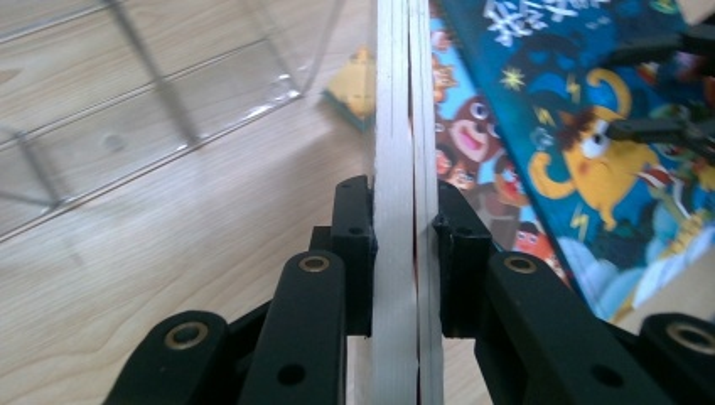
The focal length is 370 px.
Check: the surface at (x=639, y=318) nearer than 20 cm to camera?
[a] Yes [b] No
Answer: b
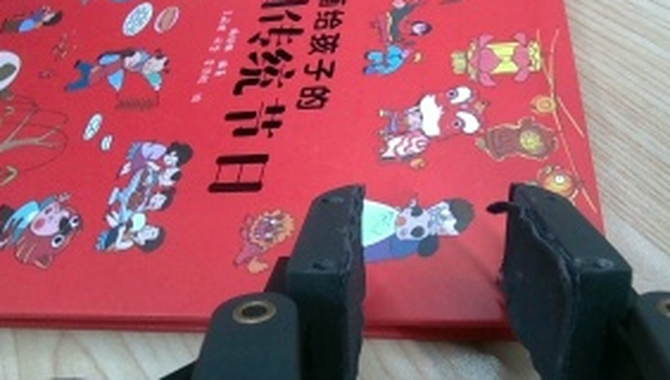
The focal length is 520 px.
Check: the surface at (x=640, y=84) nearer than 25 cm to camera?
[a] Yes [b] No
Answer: a
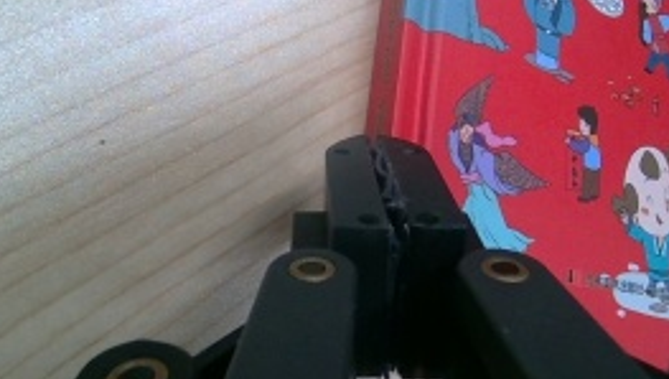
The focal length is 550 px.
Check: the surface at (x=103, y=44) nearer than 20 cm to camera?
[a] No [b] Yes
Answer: b
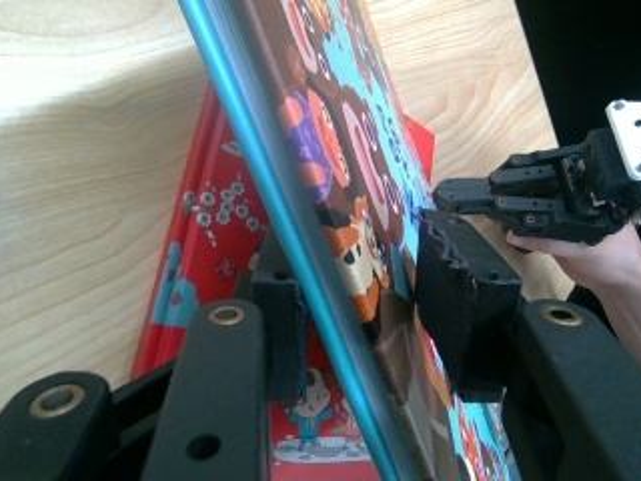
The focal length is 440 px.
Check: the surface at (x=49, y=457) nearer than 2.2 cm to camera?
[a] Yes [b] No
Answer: b
